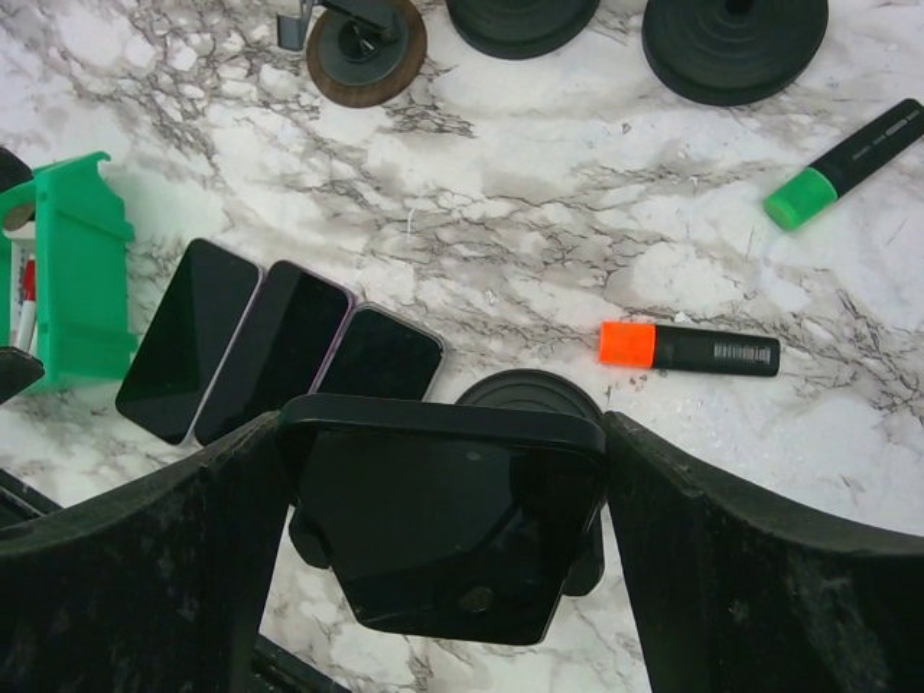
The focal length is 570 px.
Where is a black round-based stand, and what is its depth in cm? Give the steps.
Pixel: (716, 51)
Edge pixels: (646, 53), (814, 53)
Span in the image = 814 - 646 = 168 px
Real span ≈ 10.2 cm
Depth = focal length × real span / span in the image = 570 × 10.2 / 168 = 34.6 cm
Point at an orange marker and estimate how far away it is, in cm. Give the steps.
Pixel: (672, 347)
Edge pixels: (601, 342), (778, 356)
Span in the image = √((778 - 601)² + (356 - 342)²) = 178 px
Real span ≈ 10.4 cm
Depth = focal length × real span / span in the image = 570 × 10.4 / 178 = 33.3 cm
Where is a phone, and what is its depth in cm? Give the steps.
Pixel: (204, 306)
Edge pixels: (145, 428), (229, 252)
Span in the image = √((229 - 145)² + (428 - 252)²) = 195 px
Real span ≈ 14.4 cm
Depth = focal length × real span / span in the image = 570 × 14.4 / 195 = 42.1 cm
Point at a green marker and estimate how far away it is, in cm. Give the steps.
Pixel: (881, 140)
Edge pixels: (836, 147), (860, 181)
Span in the image = √((860 - 836)² + (181 - 147)²) = 42 px
Real span ≈ 2.5 cm
Depth = focal length × real span / span in the image = 570 × 2.5 / 42 = 33.9 cm
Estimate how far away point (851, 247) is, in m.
0.344
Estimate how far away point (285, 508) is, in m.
0.138
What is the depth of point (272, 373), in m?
0.397
